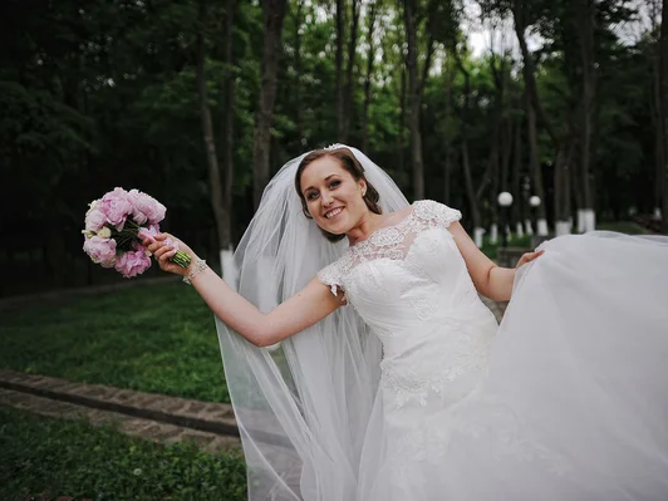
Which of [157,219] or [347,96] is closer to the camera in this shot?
[157,219]

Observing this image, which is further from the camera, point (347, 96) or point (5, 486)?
point (347, 96)

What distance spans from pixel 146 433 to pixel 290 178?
3.66 metres

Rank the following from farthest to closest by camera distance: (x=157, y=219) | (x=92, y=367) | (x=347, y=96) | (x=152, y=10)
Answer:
(x=347, y=96) → (x=152, y=10) → (x=92, y=367) → (x=157, y=219)

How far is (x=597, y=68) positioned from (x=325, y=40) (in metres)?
10.9

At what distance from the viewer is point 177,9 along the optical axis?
11.5 meters

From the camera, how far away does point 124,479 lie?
13.4 feet

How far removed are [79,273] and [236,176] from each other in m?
6.91

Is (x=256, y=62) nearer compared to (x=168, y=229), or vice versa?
(x=256, y=62)

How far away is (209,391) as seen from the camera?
613 centimetres

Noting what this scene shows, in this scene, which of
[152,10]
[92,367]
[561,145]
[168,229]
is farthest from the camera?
[168,229]

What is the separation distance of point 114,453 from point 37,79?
10180mm

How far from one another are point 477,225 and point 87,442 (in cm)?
2011

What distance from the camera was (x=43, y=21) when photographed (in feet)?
37.2

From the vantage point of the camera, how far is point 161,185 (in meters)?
21.1

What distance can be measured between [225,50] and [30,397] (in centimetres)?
1049

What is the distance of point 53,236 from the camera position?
59.9ft

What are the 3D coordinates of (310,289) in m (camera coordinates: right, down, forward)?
(-0.11, 0.19, 2.58)

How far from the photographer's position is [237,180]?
19.3m

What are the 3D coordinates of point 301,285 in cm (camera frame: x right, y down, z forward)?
(-17, 19, 282)

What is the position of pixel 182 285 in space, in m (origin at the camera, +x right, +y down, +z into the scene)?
(-4.92, 1.15, 17.15)

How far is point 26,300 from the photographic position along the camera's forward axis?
14723 millimetres

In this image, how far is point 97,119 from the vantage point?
736 inches
